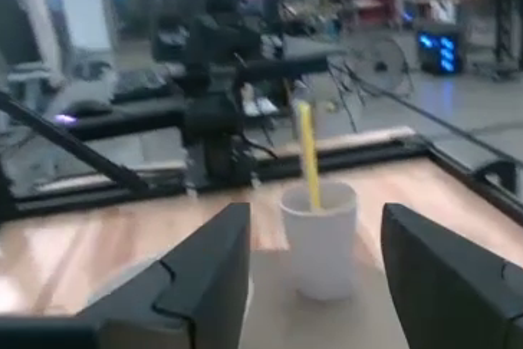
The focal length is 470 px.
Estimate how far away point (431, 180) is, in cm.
72.8
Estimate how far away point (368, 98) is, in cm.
438.3
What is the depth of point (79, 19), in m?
4.51
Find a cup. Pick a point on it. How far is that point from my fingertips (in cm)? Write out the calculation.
Where the fingertips would meet: pixel (317, 221), depth ≈ 10.9 cm
Cup: pixel (318, 227), depth ≈ 43.7 cm
Forward = object depth − fingertip depth = 43.7 − 10.9 = 32.8 cm
Right of the fingertips ≈ 3.2 cm
Down from the fingertips ≈ 6.1 cm
Distance = √(forward² + right² + down²) = √(32.8² + 3.2² + 6.1²) = 33.5 cm
